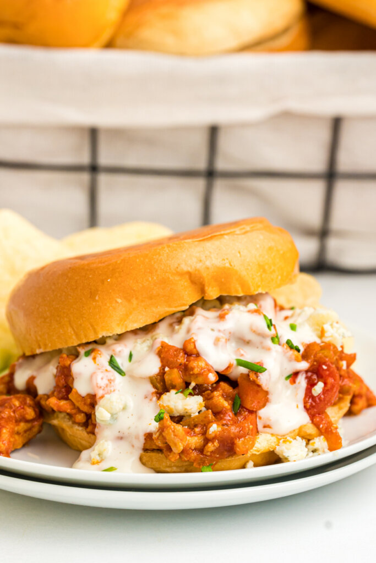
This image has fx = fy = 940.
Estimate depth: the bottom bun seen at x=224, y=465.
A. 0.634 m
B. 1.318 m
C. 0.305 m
C.
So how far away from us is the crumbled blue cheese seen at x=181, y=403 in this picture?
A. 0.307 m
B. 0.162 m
A.
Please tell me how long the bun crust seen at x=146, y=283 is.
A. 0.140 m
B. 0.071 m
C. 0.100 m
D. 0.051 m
C.
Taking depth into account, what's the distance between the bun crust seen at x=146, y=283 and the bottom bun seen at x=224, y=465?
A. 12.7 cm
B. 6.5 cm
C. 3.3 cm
B.
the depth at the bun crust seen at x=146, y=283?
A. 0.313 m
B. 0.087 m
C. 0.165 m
A.
